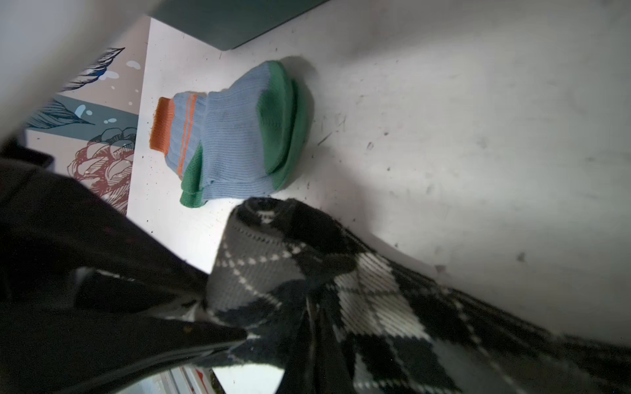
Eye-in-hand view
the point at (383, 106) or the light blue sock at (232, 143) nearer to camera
The point at (383, 106).
